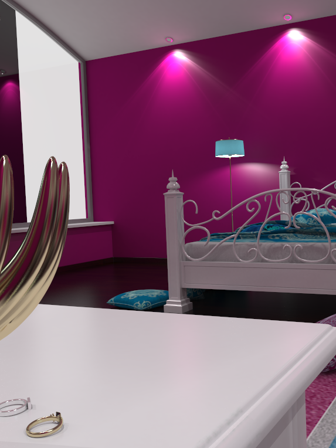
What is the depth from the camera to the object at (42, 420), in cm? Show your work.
Opposite edges: (26, 433), (62, 420)
True size across the line of sight ≈ 2.2 cm
Apparent size = √((62 − 26)² + (433 − 420)²) = 38 px
Focal length ≈ 520 px
Depth = focal length × true size / apparent size = 520 × 2.2 / 38 = 30.1 cm
